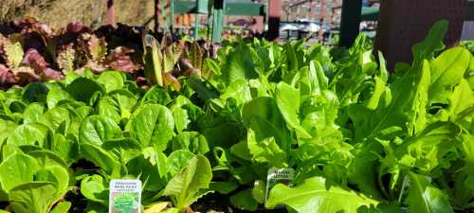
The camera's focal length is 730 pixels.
Can you tell how far the plastic plant tag at x=279, y=179 is from the camera?
Options: 2.36 m | 7.50 m | 4.21 m | 1.32 m
1.32 m
Can you tell how far the dark red lettuce leaf at x=40, y=65 is from the camera?
Options: 2.09 m | 0.66 m | 1.17 m
2.09 m
Can you tell how far the surface at x=166, y=120 is from the camera?
Options: 0.64 m | 1.38 m
1.38 m
Can you tell how far the surface at x=346, y=167 is from the camera?
Options: 1.31 m | 2.90 m | 1.95 m
1.31 m
Can you tell how far the surface at x=17, y=161 is from the camera?
Options: 0.65 m | 1.23 m
1.23 m
Can you tell how far the surface at x=363, y=160 is from the camera?
Options: 0.73 m | 1.30 m
1.30 m
